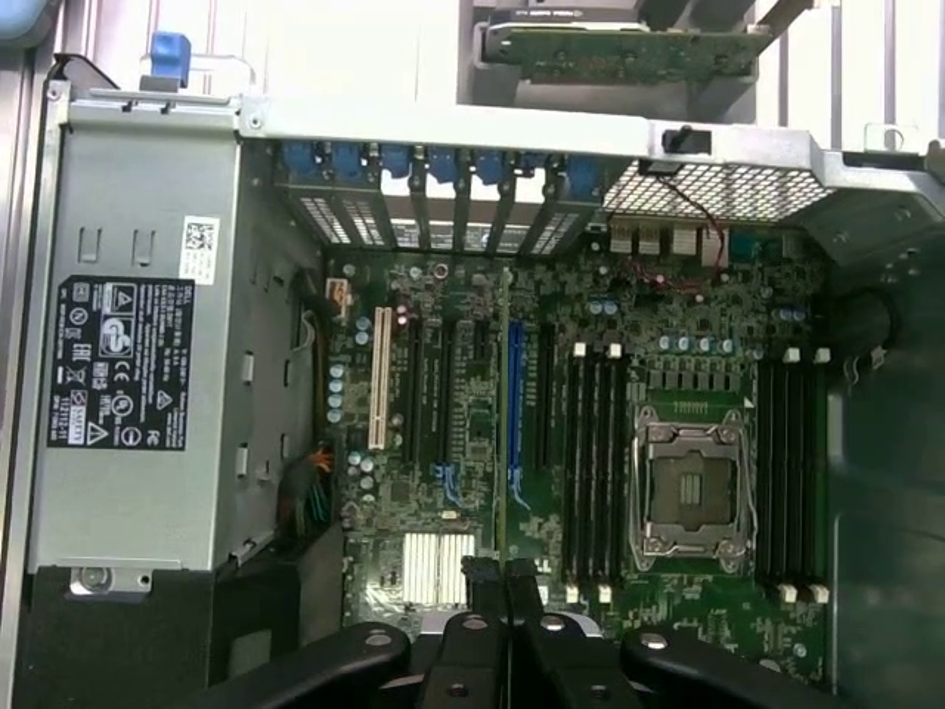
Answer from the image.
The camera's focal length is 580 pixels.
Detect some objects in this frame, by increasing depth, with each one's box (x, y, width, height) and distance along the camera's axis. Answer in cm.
1. open metal computer case: [1, 58, 944, 648], 28.9 cm
2. green motherboard: [326, 225, 501, 457], 36.7 cm

